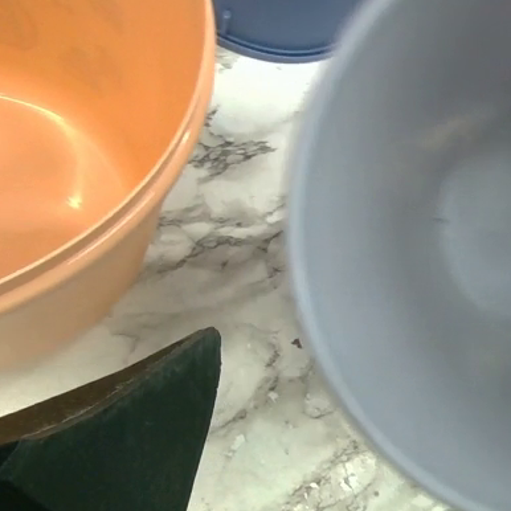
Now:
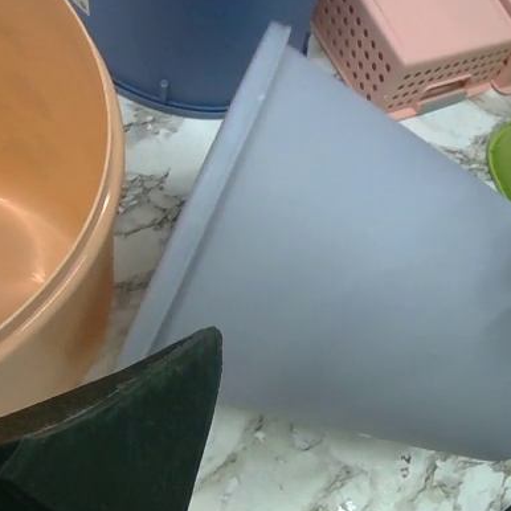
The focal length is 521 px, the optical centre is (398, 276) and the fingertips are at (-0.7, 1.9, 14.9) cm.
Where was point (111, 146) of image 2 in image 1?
[203, 72]
